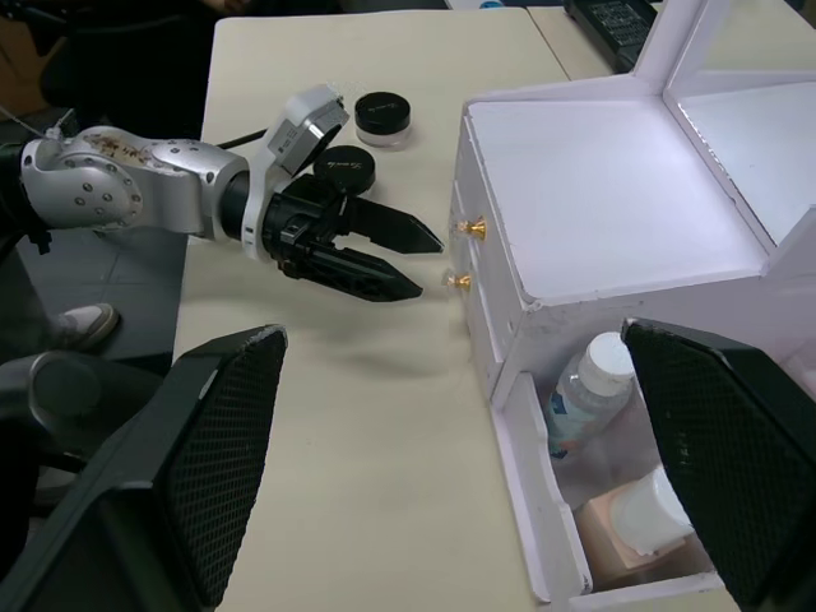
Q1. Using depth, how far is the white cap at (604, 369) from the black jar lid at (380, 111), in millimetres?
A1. 336

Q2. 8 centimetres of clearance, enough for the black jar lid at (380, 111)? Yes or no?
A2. Yes

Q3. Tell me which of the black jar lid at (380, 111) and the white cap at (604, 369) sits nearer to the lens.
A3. white cap

